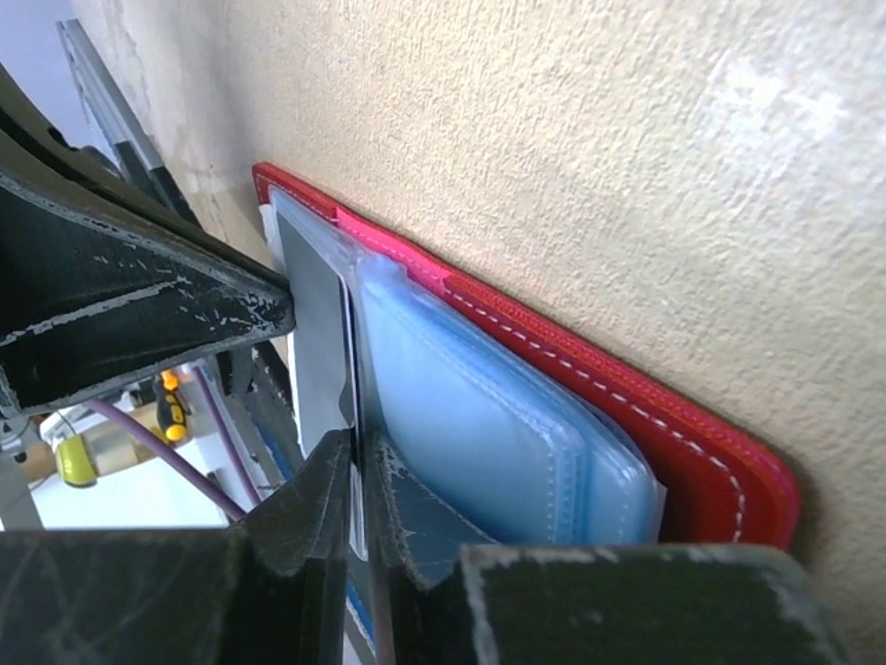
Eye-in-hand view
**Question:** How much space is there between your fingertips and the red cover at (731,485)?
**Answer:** 3.6 inches

